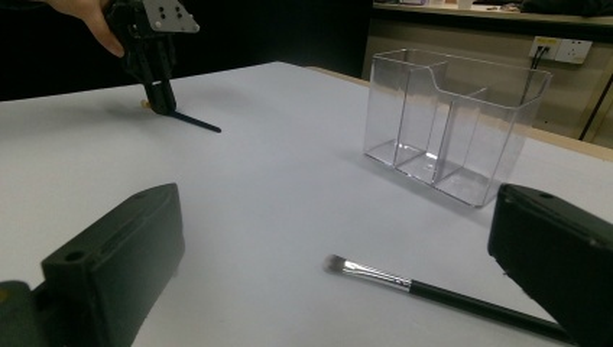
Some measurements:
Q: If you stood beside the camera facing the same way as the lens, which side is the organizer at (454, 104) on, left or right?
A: Right.
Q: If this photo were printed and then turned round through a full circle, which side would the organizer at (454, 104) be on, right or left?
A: Right.
